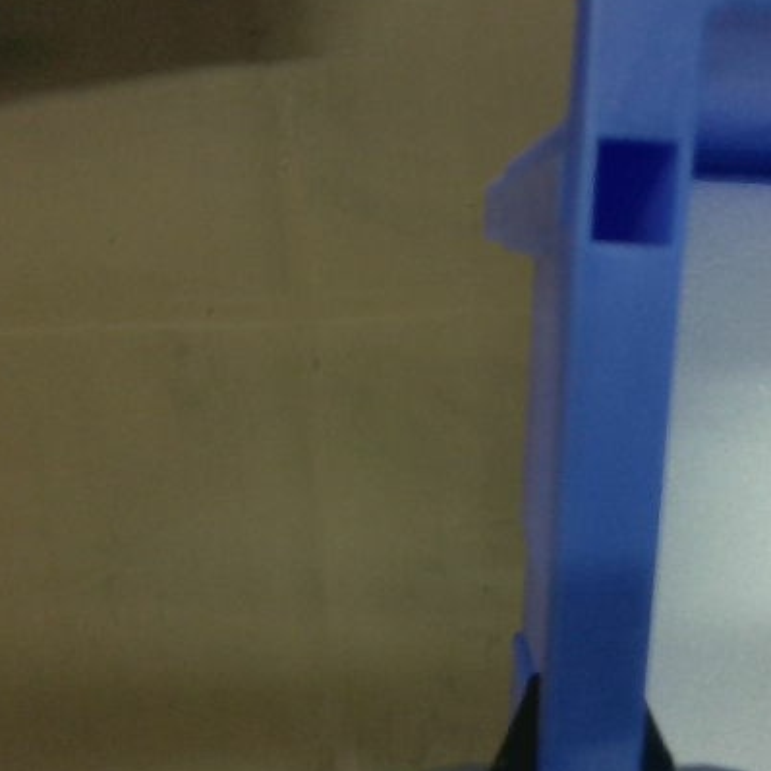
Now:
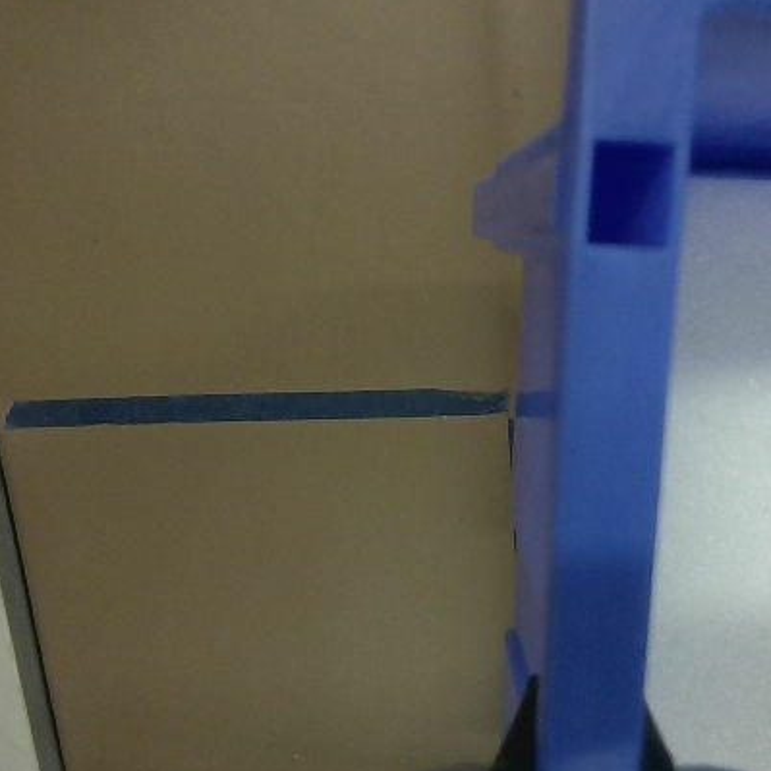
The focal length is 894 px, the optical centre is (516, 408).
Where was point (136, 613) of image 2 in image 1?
out of view
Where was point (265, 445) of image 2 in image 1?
out of view
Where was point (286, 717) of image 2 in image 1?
out of view
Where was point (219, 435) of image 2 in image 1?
out of view
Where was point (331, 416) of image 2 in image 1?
out of view
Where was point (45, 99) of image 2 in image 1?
out of view
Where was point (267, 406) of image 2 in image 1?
out of view
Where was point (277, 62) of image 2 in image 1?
out of view
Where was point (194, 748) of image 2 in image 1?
out of view
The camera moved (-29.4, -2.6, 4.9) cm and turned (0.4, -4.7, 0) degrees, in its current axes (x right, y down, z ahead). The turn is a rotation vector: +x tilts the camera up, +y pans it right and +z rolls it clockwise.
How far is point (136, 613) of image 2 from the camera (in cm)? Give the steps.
Same point in image 1: out of view, so can't triangulate
Depth ≈ 34.0 cm
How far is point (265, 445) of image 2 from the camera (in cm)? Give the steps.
Same point in image 1: out of view, so can't triangulate
Depth ≈ 32.2 cm
